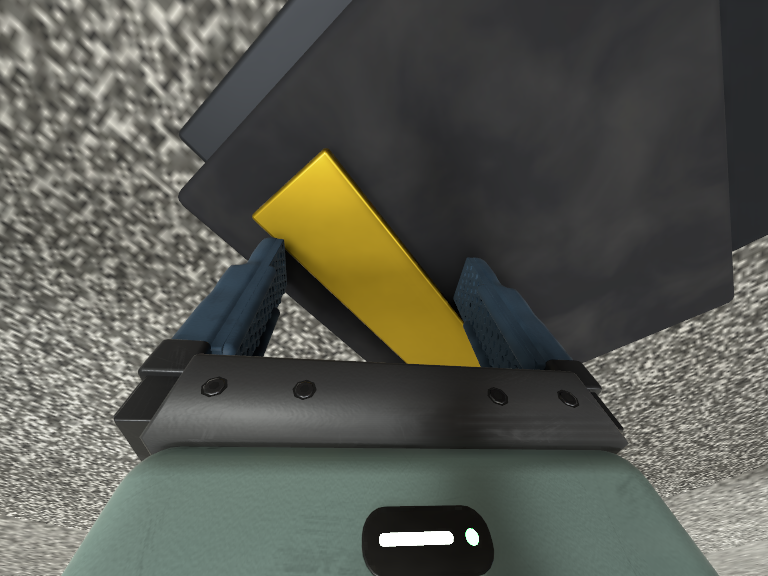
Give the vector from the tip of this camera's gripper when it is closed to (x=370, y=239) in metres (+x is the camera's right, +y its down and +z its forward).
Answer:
(-0.003, -0.015, -0.011)

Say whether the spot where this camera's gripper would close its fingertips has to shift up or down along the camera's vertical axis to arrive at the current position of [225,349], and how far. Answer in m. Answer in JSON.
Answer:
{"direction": "down", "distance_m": 0.027}

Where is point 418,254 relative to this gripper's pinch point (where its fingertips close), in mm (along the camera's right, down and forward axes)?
(24, -10, 6)

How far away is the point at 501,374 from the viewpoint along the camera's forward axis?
7.0cm

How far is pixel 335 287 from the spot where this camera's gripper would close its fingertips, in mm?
25

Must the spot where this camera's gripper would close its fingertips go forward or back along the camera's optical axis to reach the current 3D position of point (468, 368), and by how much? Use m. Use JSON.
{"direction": "back", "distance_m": 0.083}

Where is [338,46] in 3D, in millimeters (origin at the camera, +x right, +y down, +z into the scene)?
(-18, -93, 108)

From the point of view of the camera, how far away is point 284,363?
0.209 ft

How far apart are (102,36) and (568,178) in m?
0.280

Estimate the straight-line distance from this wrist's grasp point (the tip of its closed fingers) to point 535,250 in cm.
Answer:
9.1

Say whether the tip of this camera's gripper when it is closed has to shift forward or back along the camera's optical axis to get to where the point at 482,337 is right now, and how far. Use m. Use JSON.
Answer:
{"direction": "back", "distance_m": 0.028}

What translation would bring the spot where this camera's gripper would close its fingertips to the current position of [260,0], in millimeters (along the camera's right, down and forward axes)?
(-68, -159, 11)

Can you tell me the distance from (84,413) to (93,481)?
7.97 inches

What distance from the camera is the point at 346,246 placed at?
14.4cm

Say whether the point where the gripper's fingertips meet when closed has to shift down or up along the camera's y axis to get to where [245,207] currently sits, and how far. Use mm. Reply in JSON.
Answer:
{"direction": "up", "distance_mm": 31}

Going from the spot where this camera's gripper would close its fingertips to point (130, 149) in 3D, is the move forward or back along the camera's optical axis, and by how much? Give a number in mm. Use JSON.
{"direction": "forward", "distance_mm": 49}

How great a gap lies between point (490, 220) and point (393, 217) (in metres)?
0.051

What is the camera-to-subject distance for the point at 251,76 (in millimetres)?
155

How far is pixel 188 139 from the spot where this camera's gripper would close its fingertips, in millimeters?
141

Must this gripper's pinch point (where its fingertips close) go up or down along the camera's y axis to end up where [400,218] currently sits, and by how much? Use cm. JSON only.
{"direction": "up", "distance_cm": 2.7}
